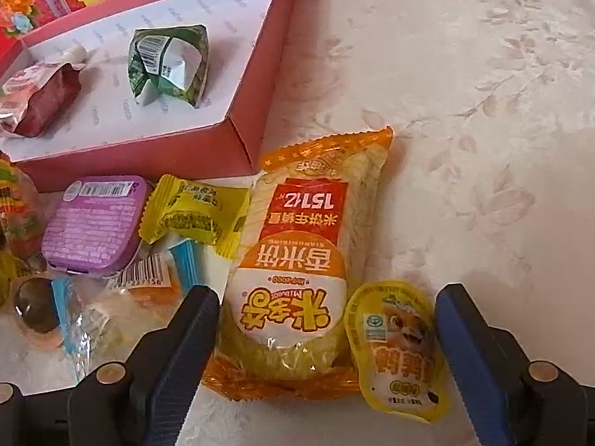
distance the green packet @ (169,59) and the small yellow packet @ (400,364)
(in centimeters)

Around 18 centimeters.

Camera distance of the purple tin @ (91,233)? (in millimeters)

Around 144 millimeters.

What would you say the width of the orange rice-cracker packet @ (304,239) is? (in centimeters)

My estimate is 4 centimeters.

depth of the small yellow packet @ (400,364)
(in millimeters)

It's roughly 98 millimeters from the lens.

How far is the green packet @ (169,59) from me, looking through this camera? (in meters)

Somewhere near 0.19 meters.

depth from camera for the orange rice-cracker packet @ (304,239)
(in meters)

0.12 meters from the camera.

